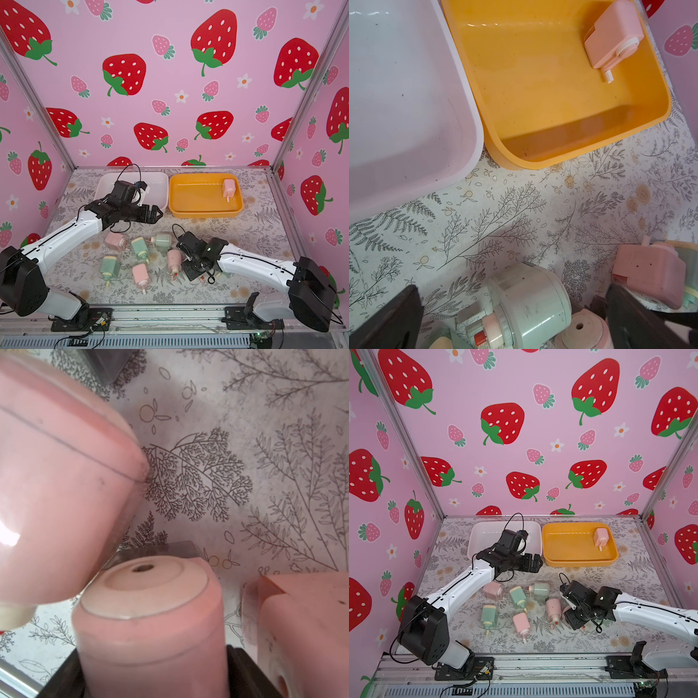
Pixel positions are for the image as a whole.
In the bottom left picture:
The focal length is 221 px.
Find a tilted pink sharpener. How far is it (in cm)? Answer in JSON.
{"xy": [31, 480], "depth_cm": 5.6}
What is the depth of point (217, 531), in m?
0.143
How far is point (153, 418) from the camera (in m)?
0.134
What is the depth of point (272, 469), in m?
0.135
